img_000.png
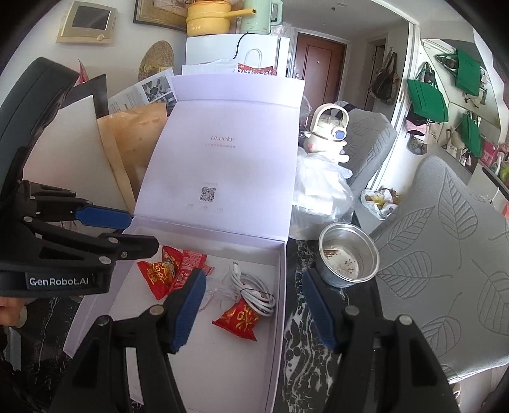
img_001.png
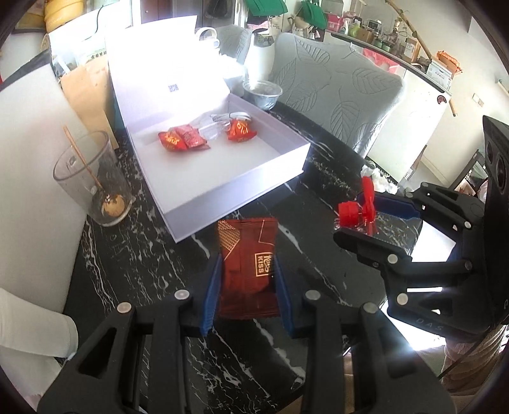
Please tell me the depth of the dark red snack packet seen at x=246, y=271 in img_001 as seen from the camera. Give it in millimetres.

roughly 113 mm

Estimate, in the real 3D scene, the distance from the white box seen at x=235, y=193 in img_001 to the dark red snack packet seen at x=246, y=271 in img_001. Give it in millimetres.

roughly 133 mm

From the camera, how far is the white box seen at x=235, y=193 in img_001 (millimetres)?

roughly 234 mm

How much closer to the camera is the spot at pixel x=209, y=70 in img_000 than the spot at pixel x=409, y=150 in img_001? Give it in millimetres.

675 mm

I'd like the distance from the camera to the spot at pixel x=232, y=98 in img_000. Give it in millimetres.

roughly 285 mm

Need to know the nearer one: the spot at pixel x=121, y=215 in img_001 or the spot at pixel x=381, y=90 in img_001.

the spot at pixel x=121, y=215 in img_001

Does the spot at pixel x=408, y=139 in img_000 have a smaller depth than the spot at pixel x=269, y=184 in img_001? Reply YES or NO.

NO

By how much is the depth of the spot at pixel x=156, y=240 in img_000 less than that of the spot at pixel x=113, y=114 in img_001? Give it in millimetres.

173 mm

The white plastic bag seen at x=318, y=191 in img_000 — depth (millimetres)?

roughly 259 mm

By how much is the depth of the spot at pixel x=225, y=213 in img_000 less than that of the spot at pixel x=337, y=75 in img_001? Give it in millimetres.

186 mm

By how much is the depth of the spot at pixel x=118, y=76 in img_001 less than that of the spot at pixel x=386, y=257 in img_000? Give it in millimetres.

81 mm

